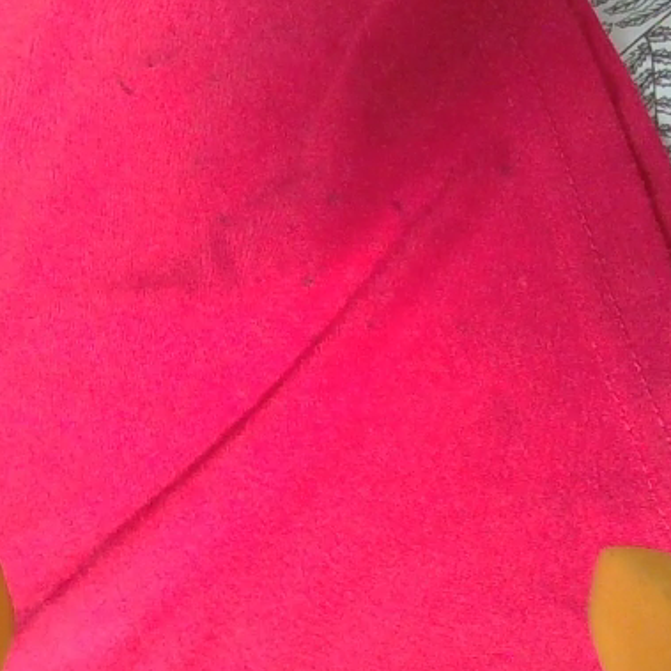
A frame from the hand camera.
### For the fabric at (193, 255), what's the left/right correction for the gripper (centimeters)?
Just about 2.9 cm left.

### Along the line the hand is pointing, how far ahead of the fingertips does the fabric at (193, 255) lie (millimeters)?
Around 123 mm forward.

